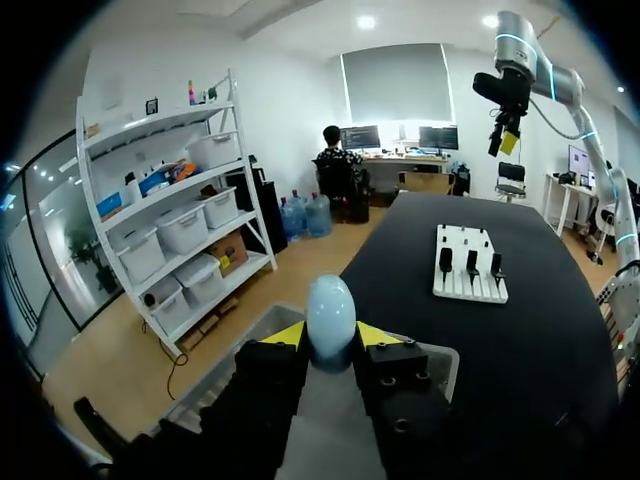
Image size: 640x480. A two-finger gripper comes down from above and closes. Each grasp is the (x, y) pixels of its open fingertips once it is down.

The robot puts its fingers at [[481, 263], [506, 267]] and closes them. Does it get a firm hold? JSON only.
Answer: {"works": true}

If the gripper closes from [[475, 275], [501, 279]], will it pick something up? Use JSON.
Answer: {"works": false, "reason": "finger_hits_object"}

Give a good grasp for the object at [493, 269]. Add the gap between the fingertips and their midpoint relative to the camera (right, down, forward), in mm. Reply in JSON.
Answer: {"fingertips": [[483, 268], [506, 273]], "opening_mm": 55, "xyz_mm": [341, 55, 336]}

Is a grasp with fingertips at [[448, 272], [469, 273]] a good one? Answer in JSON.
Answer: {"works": false, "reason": "finger_hits_object"}

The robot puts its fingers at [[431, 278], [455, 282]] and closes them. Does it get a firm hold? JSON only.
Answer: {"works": false, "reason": "slips"}

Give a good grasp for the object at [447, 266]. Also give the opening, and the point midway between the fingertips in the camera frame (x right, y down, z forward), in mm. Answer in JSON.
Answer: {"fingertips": [[433, 266], [455, 269]], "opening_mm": 48, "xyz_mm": [232, 48, 383]}

